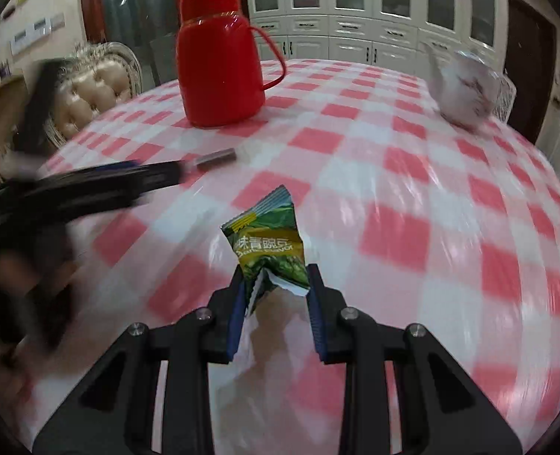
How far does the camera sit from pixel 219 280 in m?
0.146

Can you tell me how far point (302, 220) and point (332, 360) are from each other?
119 mm

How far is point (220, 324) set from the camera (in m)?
0.077

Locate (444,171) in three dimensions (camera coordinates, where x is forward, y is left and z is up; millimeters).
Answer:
(203, -186, 60)

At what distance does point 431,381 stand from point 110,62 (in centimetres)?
121.3

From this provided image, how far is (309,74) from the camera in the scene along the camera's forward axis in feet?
1.579

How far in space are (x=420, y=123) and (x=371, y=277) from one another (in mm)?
288

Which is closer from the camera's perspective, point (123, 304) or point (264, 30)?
point (123, 304)

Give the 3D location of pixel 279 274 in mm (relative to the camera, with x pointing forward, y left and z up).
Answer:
(110, 0, -23)

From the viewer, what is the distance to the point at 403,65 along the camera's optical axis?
4.003ft

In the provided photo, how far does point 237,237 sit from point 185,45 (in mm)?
287

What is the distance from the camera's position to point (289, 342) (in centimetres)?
11.7

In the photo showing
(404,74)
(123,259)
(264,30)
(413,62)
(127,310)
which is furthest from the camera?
(264,30)

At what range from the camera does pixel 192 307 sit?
0.134 meters

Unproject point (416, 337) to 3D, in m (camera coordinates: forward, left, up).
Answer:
(0.063, -0.048, -0.040)

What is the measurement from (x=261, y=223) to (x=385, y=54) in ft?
6.229

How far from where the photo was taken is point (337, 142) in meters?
0.247

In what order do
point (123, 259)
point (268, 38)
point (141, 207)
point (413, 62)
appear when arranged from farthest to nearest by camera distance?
point (413, 62) → point (268, 38) → point (141, 207) → point (123, 259)

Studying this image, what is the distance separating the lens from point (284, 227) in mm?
120

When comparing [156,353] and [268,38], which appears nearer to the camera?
[156,353]

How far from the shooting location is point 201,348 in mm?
66

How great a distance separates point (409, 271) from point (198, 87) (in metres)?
0.321

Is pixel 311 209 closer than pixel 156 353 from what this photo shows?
No
